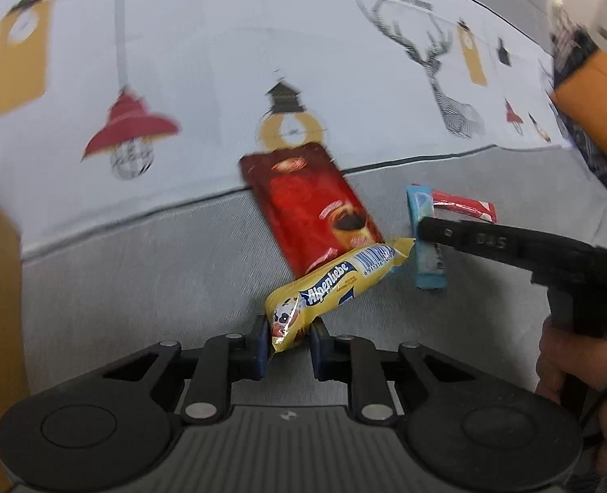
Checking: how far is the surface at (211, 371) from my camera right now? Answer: 3.0 inches or so.
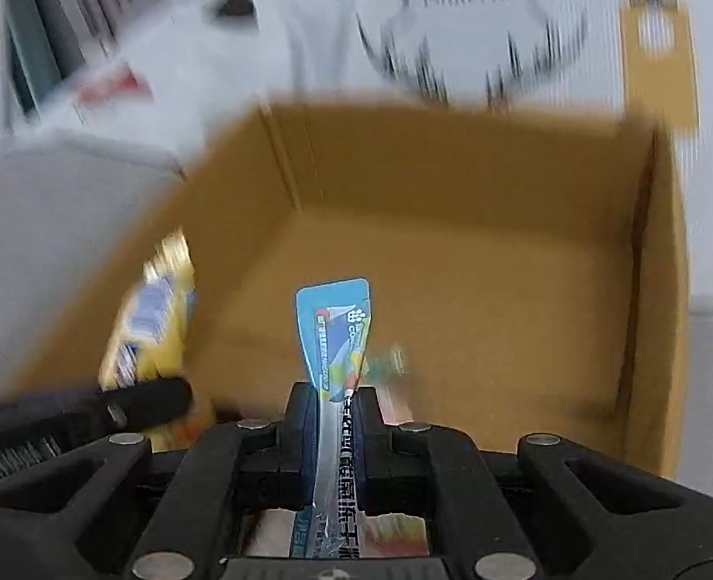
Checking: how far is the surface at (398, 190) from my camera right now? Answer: 16.3 inches or so.
